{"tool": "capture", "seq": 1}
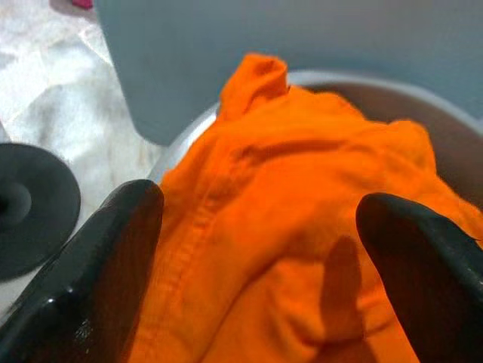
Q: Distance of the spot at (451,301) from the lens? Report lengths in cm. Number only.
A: 6.1
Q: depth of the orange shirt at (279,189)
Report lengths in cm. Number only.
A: 11.8
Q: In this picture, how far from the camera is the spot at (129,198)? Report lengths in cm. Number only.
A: 8.2
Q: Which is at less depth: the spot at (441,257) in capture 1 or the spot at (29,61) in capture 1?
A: spot at (441,257) in capture 1
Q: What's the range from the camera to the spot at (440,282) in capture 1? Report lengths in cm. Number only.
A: 6.4
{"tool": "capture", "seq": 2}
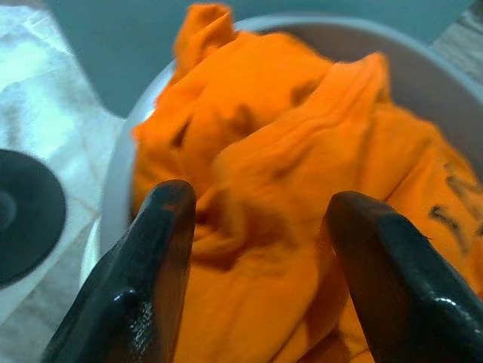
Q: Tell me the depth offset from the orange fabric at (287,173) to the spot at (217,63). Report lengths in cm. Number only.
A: 4.3
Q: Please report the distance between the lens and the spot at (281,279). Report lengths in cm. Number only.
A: 10.2
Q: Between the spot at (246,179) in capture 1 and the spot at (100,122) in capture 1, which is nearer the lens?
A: spot at (246,179) in capture 1
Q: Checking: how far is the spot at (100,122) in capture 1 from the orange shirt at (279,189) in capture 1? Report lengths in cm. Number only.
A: 74.5
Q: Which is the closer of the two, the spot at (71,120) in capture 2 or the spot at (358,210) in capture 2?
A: spot at (358,210) in capture 2
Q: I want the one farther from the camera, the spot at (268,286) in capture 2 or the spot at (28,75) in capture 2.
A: spot at (28,75) in capture 2
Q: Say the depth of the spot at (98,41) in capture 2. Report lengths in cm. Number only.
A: 22.4
